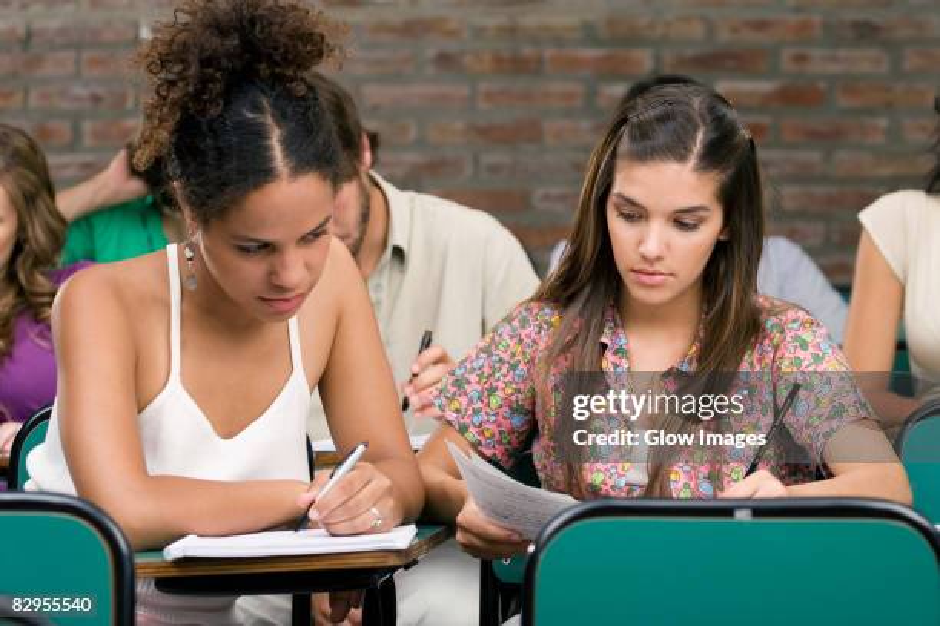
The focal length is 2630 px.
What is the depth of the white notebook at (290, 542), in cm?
326.5
